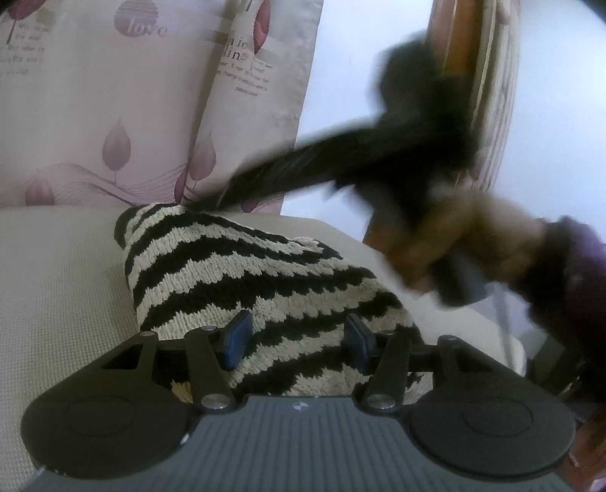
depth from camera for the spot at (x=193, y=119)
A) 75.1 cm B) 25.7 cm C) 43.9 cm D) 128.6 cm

C)

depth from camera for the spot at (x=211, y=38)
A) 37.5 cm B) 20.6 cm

A)

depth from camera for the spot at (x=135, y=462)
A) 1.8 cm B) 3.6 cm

B)

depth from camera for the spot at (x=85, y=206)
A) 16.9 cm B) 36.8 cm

B)

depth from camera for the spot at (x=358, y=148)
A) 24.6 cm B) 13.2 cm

B)

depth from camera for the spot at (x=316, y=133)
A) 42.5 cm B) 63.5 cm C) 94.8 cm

B)

